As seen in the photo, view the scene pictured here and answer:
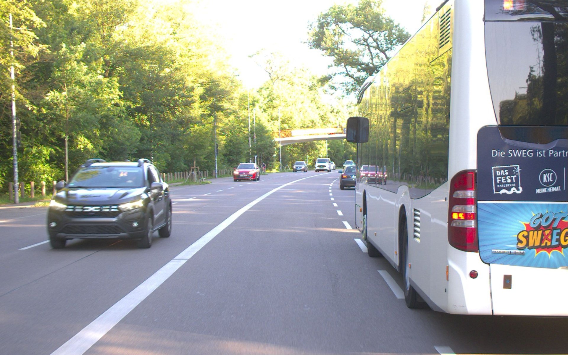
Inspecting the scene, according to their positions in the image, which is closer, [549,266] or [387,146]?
[549,266]

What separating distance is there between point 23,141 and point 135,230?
3431 centimetres

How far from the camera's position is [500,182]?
21.6ft

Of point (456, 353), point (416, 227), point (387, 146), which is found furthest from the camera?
point (387, 146)

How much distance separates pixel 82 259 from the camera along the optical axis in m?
16.6

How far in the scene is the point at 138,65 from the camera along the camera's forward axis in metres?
67.4

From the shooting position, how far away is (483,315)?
664 cm

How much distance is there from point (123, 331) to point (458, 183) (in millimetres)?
3679

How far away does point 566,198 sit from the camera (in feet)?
21.5

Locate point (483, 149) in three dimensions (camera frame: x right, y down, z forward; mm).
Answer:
(1325, -158, 6675)

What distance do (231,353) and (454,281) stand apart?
6.54 feet

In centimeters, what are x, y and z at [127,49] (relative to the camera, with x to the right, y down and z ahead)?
(-1002, -798, 6560)

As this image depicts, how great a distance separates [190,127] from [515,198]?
63208 millimetres

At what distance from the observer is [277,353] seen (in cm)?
838

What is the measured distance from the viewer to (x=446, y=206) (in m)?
7.58

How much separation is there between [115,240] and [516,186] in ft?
40.1

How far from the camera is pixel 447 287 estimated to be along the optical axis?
8079 mm

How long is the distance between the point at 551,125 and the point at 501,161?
0.41 metres

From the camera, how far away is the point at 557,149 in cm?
655

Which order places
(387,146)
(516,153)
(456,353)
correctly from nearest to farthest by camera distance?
1. (516,153)
2. (456,353)
3. (387,146)

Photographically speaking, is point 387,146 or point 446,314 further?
point 387,146

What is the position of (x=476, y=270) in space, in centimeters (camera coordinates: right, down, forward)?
(128, 64, 669)

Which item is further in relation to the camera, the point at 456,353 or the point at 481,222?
the point at 456,353
